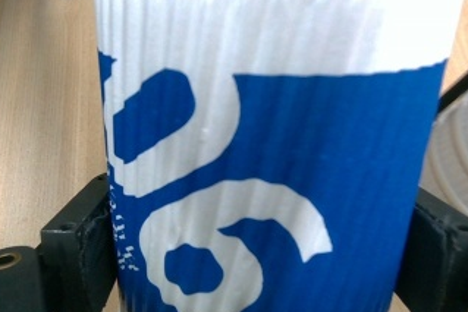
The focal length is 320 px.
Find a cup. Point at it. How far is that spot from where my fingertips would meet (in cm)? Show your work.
Where the fingertips would meet: at (243, 185), depth ≈ 11.2 cm
Cup: at (260, 173), depth ≈ 5.0 cm
Forward = object depth - fingertip depth = 5.0 - 11.2 = -6.2 cm
Right of the fingertips ≈ -0.2 cm
Down from the fingertips ≈ -0.5 cm
Total distance = √(forward² + right² + down²) = √((-6.2)² + (-0.2)² + (-0.5)²) = 6.2 cm
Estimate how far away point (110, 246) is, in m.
0.08
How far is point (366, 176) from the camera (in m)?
0.05
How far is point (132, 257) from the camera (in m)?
0.07
